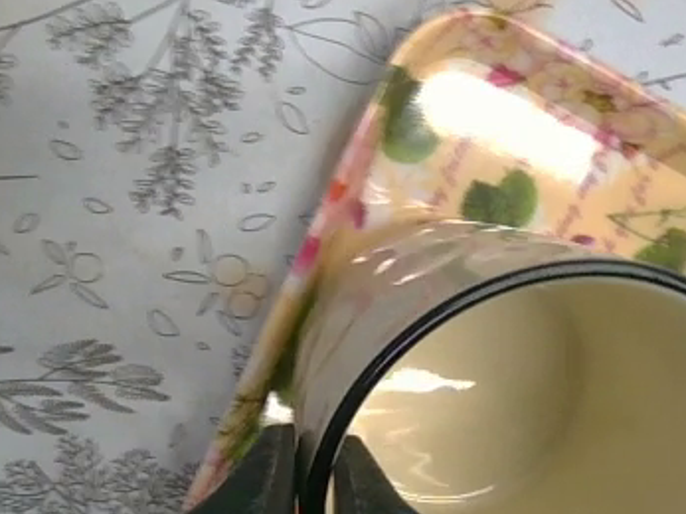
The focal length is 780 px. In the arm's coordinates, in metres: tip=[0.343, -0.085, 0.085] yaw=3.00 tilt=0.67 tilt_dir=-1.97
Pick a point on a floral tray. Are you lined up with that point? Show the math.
Floral tray: pixel (493, 125)
Where the gripper would land if lowered vertically: (280, 380)
Offset right in the image: about 0.058 m
Offset up in the image: about 0.064 m
Image right, in the arm's axes = (cos(yaw), sin(yaw)) = (cos(3.00), sin(3.00)) = (-0.990, 0.141)
Image up, in the arm's axes = (-sin(yaw), cos(yaw)) = (-0.141, -0.990)
Move = offset right * image right + offset up * image up = 0.058 * (-0.990, 0.141) + 0.064 * (-0.141, -0.990) = (-0.066, -0.055) m
Goal = tip + move = (0.343, -0.085) + (-0.066, -0.055) = (0.277, -0.140) m
Distance to move = sqrt((-0.066)^2 + (-0.055)^2) = 0.086 m
Lined up (within 0.02 m)? 0.086 >= 0.02, so no
